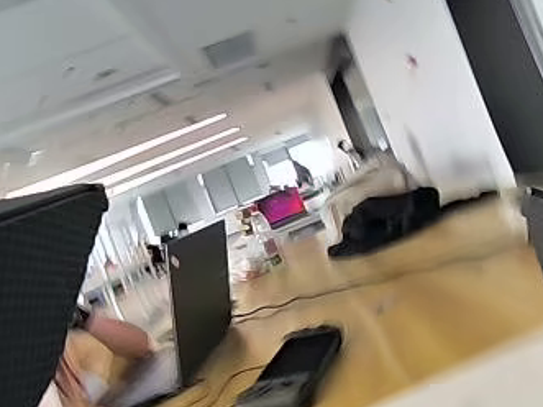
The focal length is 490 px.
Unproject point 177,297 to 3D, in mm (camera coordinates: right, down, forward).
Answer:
(-148, 151, 833)

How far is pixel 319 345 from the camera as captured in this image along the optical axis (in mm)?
678

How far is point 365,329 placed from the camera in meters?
0.737

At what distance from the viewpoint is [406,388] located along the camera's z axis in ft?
1.687

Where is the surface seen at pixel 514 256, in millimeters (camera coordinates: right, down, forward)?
(386, 85, 757)

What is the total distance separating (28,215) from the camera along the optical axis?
0.075 meters

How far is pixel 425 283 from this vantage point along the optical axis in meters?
0.822

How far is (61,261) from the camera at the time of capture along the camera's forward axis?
0.271ft

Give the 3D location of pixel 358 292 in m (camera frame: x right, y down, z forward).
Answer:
(0.166, 0.170, 0.942)

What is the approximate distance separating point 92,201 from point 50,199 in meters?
0.010

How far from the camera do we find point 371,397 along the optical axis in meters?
0.528

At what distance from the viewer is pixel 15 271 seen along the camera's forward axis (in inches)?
2.86

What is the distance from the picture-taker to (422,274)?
0.872m
